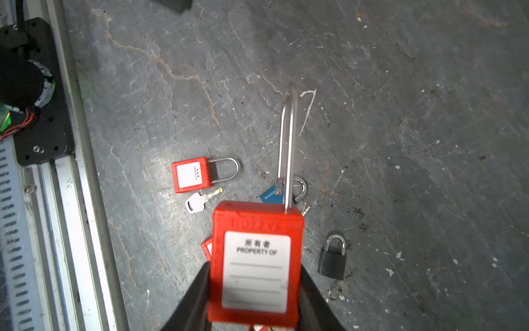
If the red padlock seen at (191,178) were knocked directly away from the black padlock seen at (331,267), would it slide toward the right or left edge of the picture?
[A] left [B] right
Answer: [A] left
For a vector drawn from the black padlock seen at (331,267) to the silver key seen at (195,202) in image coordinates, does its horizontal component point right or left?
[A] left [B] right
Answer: [A] left
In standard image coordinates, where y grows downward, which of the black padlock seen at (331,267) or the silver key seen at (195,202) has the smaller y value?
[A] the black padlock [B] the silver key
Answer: [B] the silver key
